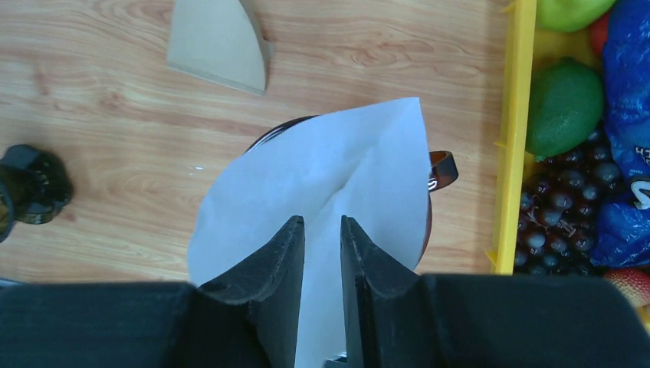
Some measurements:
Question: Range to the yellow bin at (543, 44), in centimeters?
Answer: I'd estimate 31.2cm.

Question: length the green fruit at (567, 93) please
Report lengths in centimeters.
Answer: close to 8.2cm

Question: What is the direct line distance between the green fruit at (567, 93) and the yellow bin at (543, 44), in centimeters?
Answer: My estimate is 7.3cm.

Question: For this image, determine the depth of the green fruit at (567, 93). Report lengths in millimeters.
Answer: Roughly 270mm from the viewpoint.

